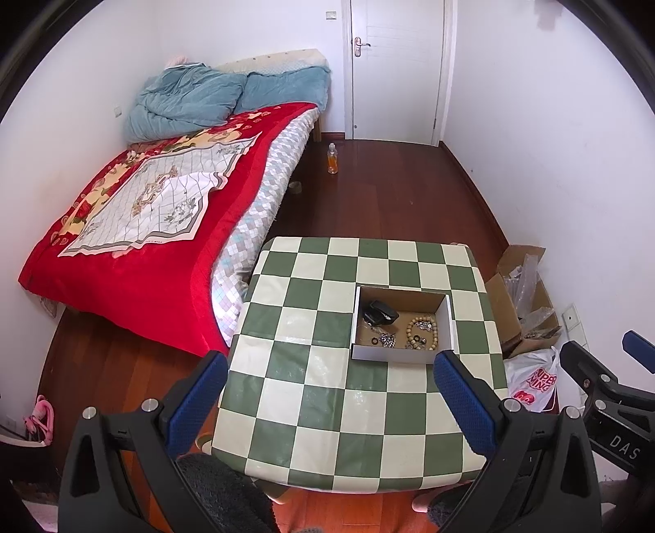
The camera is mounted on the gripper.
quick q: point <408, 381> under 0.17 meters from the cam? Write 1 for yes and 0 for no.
0
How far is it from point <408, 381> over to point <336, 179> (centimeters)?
Approximately 154.3 centimeters
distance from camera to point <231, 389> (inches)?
Approximately 16.5 inches
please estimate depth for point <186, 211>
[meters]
Approximately 0.698 meters
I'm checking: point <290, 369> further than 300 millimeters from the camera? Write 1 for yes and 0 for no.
1
